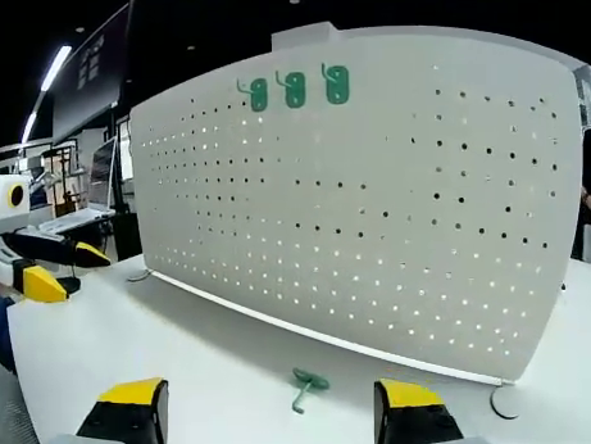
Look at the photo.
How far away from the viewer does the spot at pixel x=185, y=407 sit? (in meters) 0.212 m
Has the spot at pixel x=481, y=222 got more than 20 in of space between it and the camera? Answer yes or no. no
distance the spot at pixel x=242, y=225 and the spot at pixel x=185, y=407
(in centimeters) 24.5 cm
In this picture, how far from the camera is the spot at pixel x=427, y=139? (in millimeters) 235 mm
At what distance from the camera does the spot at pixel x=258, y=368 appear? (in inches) 11.1 in
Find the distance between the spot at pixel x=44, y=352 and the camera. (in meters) 0.235 m
